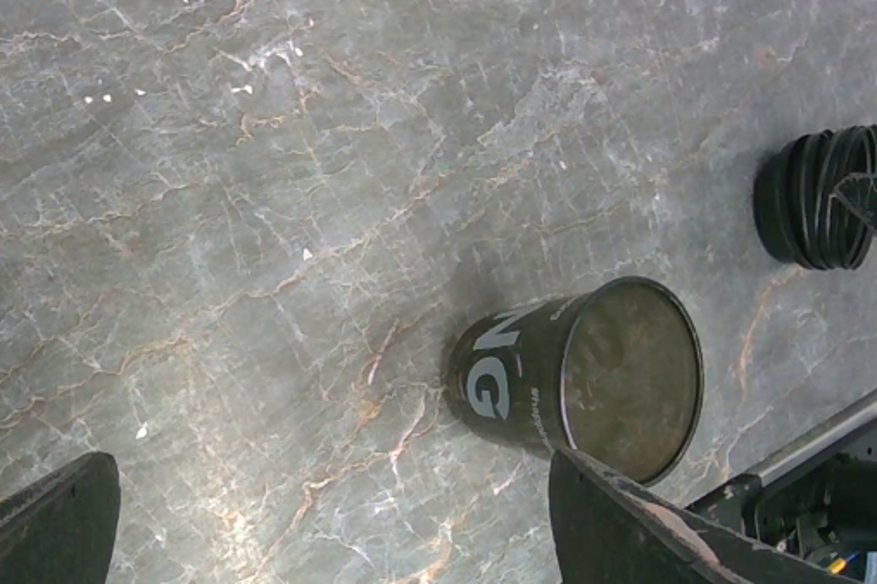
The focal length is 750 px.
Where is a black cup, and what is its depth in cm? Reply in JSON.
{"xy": [574, 374], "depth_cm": 29.2}
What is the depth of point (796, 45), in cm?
52.0
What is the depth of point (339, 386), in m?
0.346
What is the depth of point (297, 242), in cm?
33.3
